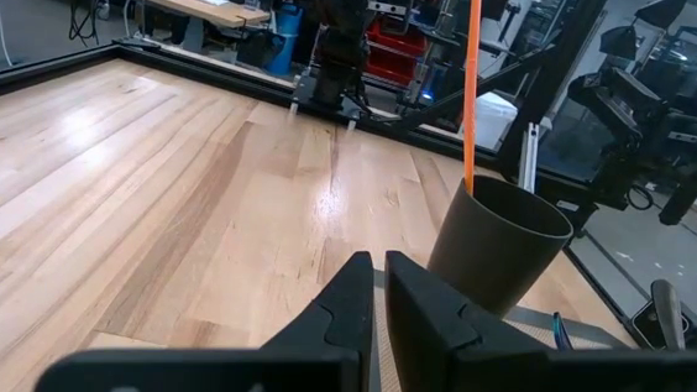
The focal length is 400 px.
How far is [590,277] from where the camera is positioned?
20.71 inches

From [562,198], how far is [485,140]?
8.00 inches

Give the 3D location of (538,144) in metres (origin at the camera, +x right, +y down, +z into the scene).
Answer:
(0.367, -0.100, 0.777)

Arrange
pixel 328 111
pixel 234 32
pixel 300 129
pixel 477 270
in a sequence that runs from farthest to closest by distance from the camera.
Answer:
pixel 234 32 > pixel 328 111 > pixel 300 129 > pixel 477 270

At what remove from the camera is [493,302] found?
0.892ft

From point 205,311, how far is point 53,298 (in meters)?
0.096

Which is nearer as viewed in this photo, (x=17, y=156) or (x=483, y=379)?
(x=483, y=379)

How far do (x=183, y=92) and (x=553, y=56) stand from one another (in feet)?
2.120

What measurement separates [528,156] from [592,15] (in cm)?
25.5

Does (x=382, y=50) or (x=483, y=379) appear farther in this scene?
(x=382, y=50)

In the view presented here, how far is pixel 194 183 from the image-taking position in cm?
42.8

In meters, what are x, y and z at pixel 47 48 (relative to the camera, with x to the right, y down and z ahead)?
(-2.261, -1.104, 2.966)

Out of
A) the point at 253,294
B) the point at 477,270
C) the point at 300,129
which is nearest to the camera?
the point at 477,270

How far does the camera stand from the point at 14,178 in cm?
34.5

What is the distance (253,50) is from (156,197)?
98.98 inches

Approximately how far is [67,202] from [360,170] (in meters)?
0.371

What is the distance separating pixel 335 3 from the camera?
1.637ft

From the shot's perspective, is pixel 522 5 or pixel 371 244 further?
pixel 522 5

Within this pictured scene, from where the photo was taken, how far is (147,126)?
0.512 metres

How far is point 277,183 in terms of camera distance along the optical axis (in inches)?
19.12

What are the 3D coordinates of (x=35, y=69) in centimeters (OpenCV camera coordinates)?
(-41.9, -16.8, 52.7)

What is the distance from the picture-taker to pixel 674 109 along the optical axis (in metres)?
0.748

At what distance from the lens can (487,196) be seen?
309 millimetres
